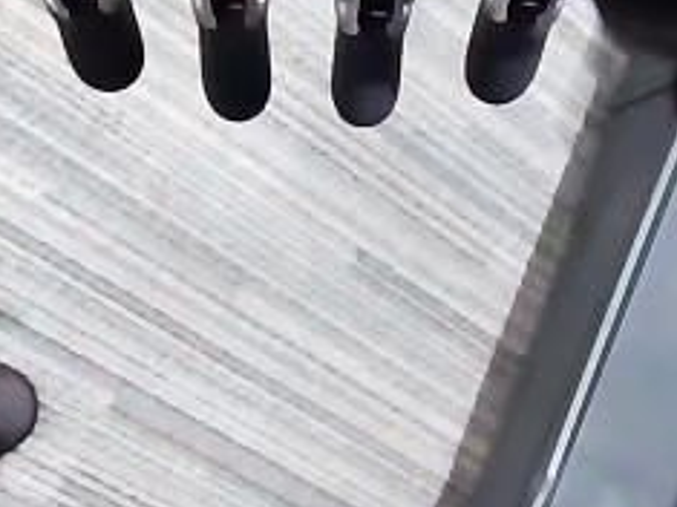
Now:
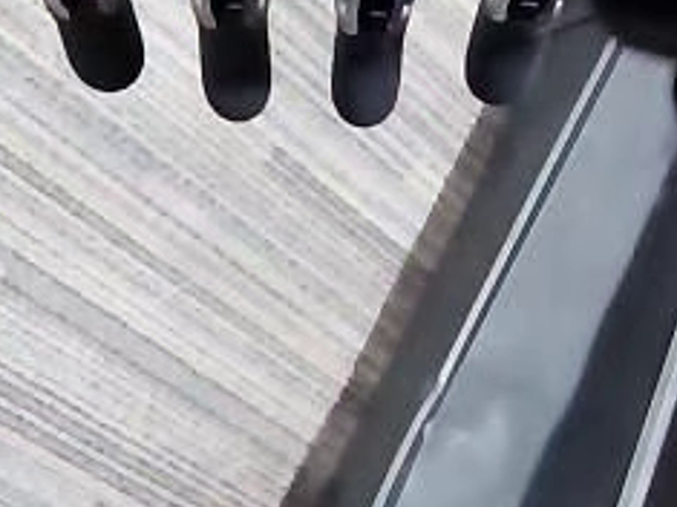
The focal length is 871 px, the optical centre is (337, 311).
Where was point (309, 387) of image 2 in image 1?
[412, 484]
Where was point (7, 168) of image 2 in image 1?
[109, 299]
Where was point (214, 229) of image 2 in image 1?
[307, 336]
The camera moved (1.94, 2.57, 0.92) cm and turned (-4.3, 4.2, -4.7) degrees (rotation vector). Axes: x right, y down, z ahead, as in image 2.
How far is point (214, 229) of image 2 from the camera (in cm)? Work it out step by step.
Match in image 1: (307, 336)
Lens distortion: small
With the camera's turn undone = (307, 336) rotated by (4.3, -4.2, 4.7) degrees = (244, 265)
Parallax in y = 265 - 229 = 36 px
Pixels from centre = 265 - 311 = -46 px
Depth = (focal length * move down - pixels from centre * move ahead) / parallax = (871 * 2.57 - (-46) * 0.92) / 36 = (2238.47 - (-42.32)) / 36 = 2280.79 / 36 = 63.4 cm
